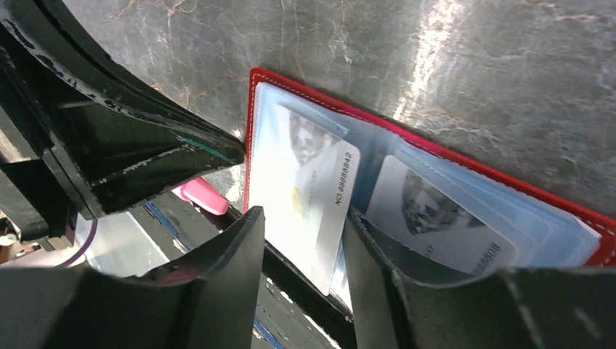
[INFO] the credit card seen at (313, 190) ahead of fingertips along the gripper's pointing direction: 0.5 cm
